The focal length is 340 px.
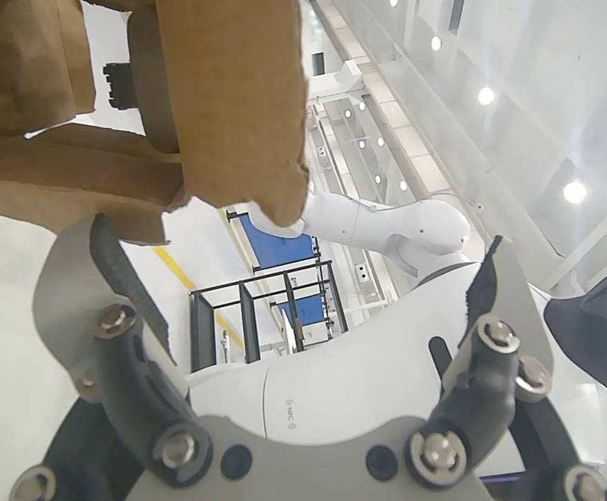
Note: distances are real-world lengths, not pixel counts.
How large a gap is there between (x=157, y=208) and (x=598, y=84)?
4.550 meters

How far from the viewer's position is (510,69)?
3867mm

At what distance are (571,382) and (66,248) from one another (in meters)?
0.510

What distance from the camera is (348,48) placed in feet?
20.444

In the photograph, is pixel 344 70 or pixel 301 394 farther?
pixel 344 70

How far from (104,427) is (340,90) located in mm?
6883

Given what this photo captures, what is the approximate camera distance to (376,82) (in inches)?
242.89

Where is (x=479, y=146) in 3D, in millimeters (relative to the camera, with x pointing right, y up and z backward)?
(2577, 1511, -4753)

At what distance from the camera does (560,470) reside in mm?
66

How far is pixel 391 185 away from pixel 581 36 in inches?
136.95

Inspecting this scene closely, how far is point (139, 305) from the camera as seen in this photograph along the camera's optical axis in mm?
92

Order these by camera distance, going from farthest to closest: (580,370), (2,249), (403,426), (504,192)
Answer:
(504,192)
(580,370)
(2,249)
(403,426)

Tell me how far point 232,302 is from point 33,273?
2.529 m

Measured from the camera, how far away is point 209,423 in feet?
0.219

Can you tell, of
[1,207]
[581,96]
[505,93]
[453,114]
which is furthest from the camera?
[453,114]

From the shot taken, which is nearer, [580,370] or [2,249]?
[2,249]

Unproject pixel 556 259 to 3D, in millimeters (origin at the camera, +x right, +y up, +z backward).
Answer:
(3222, -128, -4157)

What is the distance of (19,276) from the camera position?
1.164 ft

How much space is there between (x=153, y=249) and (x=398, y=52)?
5.539 m

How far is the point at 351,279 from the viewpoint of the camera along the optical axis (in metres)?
4.868

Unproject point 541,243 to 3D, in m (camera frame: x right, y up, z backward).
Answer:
(3.127, 0.084, -4.293)

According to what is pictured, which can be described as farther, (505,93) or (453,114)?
(453,114)

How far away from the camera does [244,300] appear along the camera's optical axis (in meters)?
2.570
